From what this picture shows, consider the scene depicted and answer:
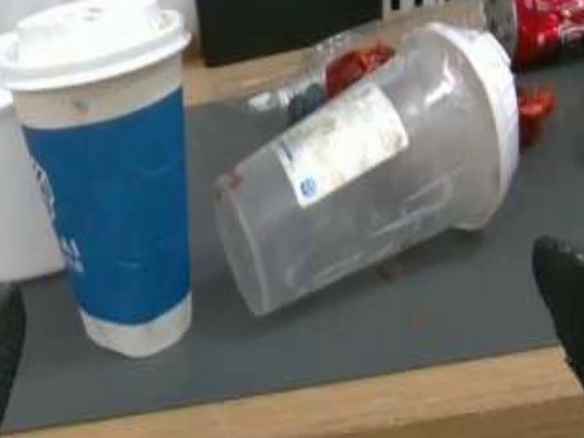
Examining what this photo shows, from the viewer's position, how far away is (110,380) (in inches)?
11.19

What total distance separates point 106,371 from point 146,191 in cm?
7.3

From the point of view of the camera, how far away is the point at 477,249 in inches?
13.38

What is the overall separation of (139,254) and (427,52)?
16.1 cm

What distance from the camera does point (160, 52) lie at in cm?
25.1

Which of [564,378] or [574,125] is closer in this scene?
[564,378]

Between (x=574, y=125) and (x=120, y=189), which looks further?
(x=574, y=125)

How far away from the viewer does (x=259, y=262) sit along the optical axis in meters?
0.283

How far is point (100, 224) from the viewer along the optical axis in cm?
26.7

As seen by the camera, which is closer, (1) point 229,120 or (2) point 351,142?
(2) point 351,142

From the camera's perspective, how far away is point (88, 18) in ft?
0.839

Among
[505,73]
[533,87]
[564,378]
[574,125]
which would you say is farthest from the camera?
[533,87]

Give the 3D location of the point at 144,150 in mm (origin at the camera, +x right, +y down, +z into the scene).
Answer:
(-65, -22, 261)

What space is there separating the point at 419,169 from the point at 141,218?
133 mm

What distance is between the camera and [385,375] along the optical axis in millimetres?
269

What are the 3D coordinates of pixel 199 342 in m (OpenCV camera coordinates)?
(-0.047, 0.046, 0.300)

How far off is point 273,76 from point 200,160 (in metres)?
0.201

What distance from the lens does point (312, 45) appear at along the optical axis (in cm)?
75.5

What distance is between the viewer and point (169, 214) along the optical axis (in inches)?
11.05

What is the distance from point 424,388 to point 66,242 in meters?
0.168

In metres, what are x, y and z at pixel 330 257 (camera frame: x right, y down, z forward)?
(0.017, 0.014, 0.297)

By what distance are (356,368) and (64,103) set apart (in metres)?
0.151

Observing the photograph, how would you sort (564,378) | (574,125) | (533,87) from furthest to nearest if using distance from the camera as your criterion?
(533,87) → (574,125) → (564,378)
